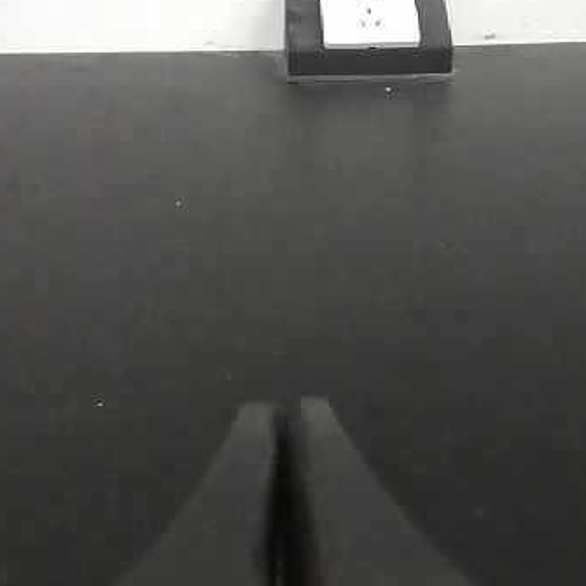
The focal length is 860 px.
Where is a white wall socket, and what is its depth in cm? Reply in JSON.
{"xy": [368, 11], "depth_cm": 78.1}
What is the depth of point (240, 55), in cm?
83.6
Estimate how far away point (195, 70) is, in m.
0.789
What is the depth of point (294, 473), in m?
0.098
